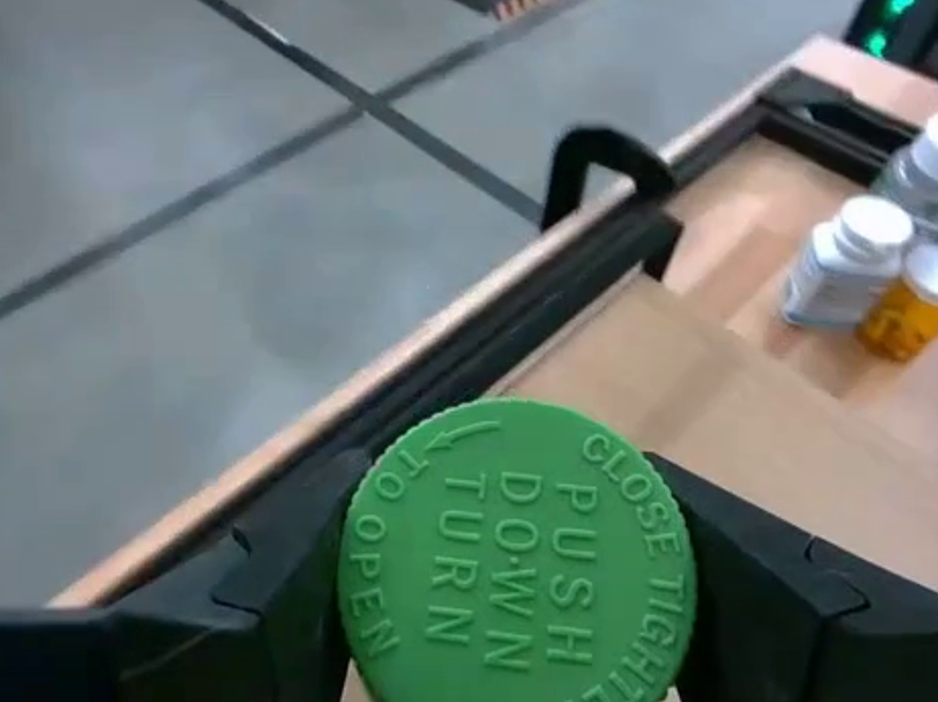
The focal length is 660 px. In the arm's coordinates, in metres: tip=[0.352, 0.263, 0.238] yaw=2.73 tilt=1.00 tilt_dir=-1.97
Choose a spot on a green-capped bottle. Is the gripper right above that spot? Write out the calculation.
Green-capped bottle: at (511, 564)
Going straight down, the gripper lands at: (510, 484)
Error right in the picture ≈ -0.003 m
Error up in the picture ≈ -0.023 m
Picture right, in the arm's axes = (cos(yaw), sin(yaw)) = (cos(2.73), sin(2.73)) = (-0.916, 0.400)
Picture up, in the arm's axes = (-sin(yaw), cos(yaw)) = (-0.400, -0.916)
Move = error right × picture right + error up × picture up = -0.003 × (-0.916, 0.400) + (-0.023) × (-0.400, -0.916) = (0.012, 0.020) m
Goal = tip + move = (0.352, 0.263) + (0.012, 0.020) = (0.364, 0.283) m
Length of the move = √(0.012² + 0.020²) = 0.023 m
Lined up (within 0.02 m)? 0.023 ≥ 0.02, so no
